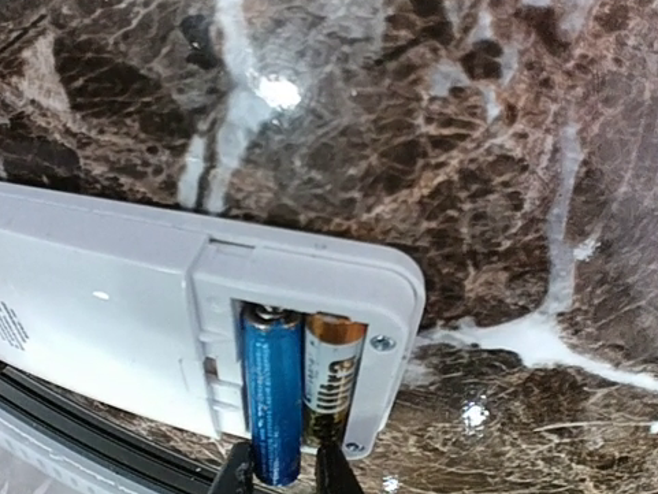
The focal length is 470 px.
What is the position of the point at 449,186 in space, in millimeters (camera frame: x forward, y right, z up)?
(69, 18, 9)

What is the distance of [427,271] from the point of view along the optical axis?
0.08 meters

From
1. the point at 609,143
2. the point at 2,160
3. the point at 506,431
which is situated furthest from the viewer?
the point at 506,431

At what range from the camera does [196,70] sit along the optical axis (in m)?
0.06

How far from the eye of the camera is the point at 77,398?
0.475ft

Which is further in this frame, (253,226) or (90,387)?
(90,387)

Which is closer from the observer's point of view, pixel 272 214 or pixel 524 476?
pixel 272 214

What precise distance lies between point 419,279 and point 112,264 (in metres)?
0.05

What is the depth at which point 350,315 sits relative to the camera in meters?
0.07

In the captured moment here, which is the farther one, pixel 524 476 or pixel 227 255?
pixel 524 476

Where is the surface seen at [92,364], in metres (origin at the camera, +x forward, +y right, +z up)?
(0.090, -0.050, -0.026)

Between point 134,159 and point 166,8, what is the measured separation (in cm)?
2.8

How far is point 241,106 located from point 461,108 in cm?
3.2

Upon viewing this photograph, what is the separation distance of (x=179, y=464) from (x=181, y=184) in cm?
12.7

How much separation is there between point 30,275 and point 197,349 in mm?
36

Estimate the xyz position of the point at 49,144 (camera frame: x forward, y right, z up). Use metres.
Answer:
(0.078, -0.054, 0.019)

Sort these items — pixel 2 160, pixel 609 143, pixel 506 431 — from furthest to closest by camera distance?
pixel 506 431 > pixel 2 160 > pixel 609 143

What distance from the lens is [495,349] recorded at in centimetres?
8.9

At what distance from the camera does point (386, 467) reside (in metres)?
0.13

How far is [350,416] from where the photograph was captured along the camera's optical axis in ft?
0.29

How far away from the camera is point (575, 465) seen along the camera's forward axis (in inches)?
4.44

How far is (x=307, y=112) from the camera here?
66mm
